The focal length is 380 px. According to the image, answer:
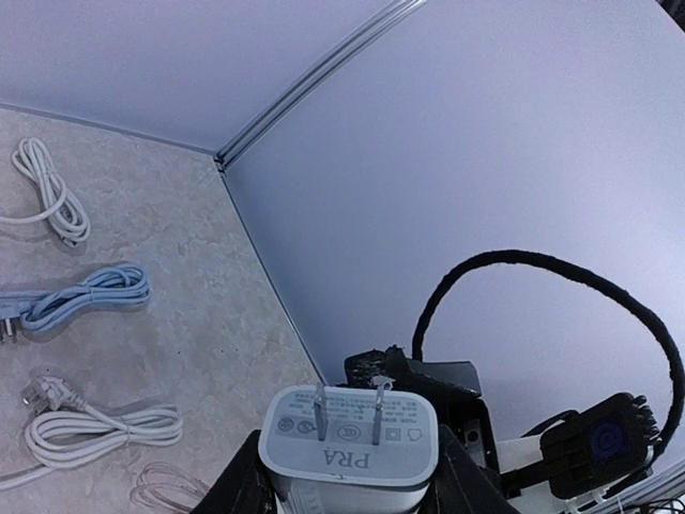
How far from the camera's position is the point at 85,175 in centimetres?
44.2

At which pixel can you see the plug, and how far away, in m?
(348, 434), 0.079 m

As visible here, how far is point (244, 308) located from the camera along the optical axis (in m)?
0.588

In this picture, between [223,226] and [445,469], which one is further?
[223,226]

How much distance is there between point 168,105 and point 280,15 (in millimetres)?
253

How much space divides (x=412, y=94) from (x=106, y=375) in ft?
2.139

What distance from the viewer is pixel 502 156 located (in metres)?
0.583

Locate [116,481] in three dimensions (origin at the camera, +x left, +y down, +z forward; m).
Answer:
(0.221, 0.217, 0.276)

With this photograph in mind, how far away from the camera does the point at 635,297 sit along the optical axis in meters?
0.485

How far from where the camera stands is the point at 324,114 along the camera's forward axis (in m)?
0.730

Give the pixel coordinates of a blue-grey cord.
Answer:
[87,295]

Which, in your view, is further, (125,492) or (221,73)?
(221,73)

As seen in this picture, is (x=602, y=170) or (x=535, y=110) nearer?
(x=602, y=170)

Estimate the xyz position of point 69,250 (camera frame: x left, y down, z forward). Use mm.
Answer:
(329, -9, 371)

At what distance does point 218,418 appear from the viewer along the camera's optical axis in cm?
42.8

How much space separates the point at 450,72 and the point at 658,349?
0.609 m

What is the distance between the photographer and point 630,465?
10.4 centimetres

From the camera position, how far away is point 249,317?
1.928 feet

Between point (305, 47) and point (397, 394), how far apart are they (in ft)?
2.338
